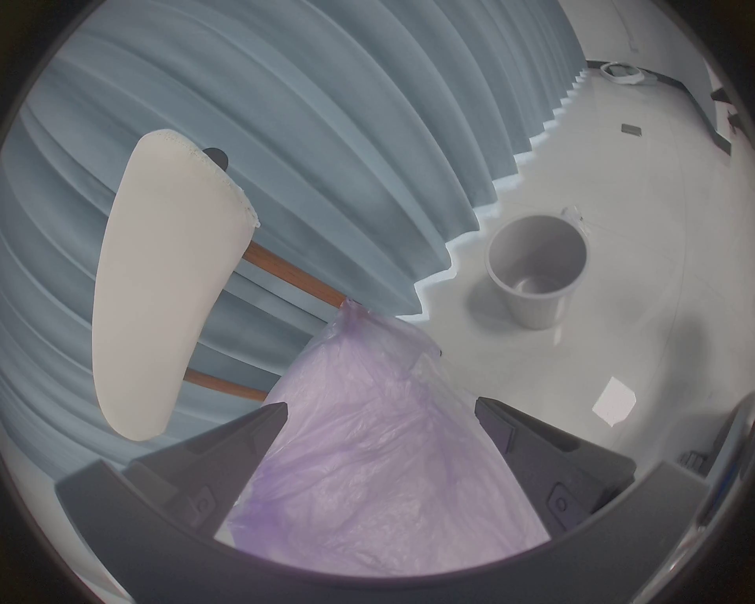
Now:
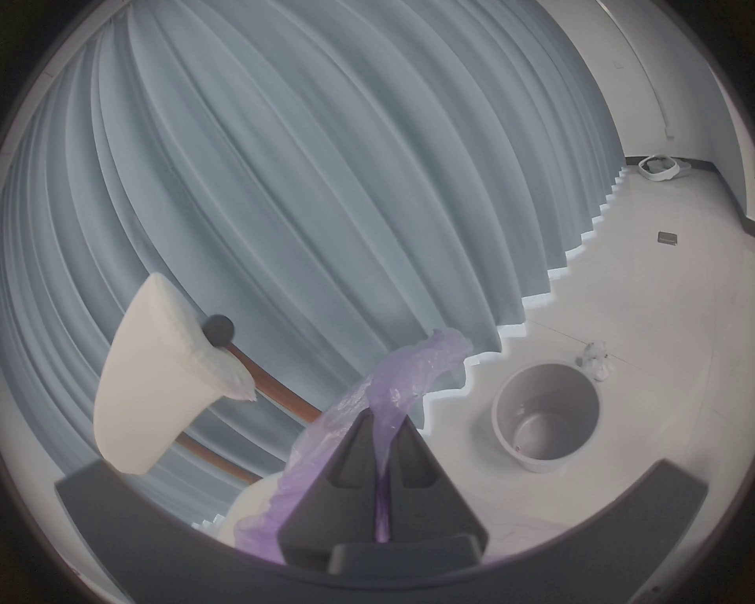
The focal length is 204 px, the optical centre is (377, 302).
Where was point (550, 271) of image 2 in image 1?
[516, 156]
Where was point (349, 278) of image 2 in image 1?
[319, 169]
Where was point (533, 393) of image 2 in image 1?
[517, 249]
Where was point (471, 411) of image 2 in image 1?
[463, 289]
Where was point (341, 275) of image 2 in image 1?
[310, 168]
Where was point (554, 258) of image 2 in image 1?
[518, 143]
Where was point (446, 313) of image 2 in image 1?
[421, 196]
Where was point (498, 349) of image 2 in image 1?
[476, 228]
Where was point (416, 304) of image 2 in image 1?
[391, 184]
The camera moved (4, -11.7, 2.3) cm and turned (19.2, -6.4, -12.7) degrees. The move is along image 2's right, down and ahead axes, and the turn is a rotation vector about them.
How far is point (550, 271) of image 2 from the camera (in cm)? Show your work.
Match in image 1: (516, 156)
Lens distortion: too large to triangulate
Depth: about 79.3 cm
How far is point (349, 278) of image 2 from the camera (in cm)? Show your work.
Match in image 1: (319, 169)
Lens distortion: too large to triangulate
Depth: about 50.4 cm
